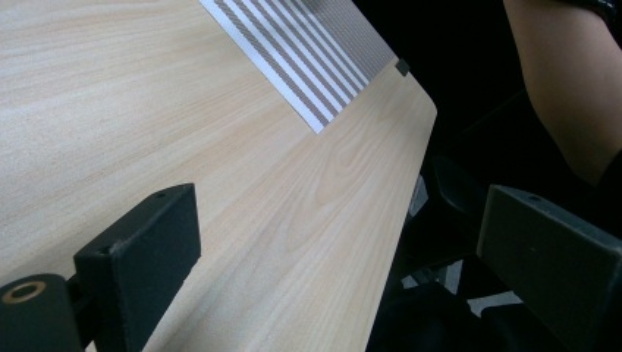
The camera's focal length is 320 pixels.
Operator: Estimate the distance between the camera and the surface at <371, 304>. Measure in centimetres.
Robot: Depth: 18.8 centimeters.
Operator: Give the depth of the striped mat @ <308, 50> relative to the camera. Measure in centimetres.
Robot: Approximately 29.4 centimeters.
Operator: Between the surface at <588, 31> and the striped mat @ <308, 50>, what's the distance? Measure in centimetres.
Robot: I get 24.6 centimeters.
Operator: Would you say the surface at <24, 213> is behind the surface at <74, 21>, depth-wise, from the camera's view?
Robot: no
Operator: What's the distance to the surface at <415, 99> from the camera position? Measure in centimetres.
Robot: Estimated at 42.8 centimeters.
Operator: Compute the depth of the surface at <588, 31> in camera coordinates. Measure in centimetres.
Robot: Roughly 27.6 centimeters from the viewpoint.
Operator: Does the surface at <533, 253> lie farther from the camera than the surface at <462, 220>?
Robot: no
